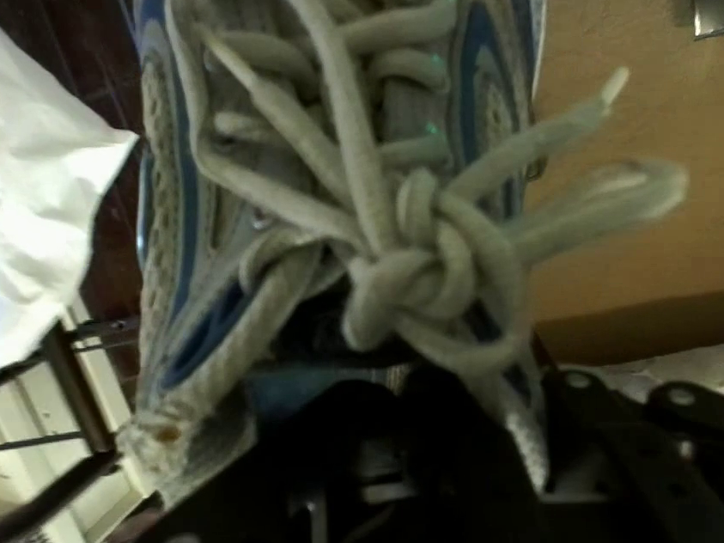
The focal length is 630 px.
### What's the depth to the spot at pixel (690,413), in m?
0.113

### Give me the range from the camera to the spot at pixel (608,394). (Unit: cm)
12.4

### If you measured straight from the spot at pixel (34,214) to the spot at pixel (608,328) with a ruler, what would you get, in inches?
50.5

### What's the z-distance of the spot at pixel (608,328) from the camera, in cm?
137.8

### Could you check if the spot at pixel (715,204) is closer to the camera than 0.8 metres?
no

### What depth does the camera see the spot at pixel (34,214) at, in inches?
12.6

